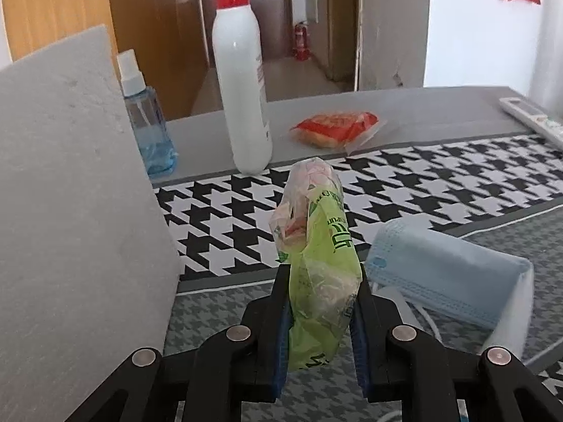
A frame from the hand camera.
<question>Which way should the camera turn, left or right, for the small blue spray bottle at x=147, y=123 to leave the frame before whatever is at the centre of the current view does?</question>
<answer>right</answer>
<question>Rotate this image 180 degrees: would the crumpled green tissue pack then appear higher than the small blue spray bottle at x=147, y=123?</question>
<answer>yes</answer>
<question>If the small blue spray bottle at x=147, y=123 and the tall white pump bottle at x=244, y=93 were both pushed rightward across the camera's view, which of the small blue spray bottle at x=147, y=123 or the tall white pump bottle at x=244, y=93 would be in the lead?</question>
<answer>the tall white pump bottle</answer>
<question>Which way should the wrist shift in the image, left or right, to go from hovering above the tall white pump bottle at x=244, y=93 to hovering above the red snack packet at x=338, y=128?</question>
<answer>right</answer>
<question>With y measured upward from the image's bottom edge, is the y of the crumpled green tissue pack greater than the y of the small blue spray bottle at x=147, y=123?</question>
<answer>no</answer>
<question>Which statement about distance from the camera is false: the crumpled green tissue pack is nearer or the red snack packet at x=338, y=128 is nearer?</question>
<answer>the red snack packet is nearer</answer>
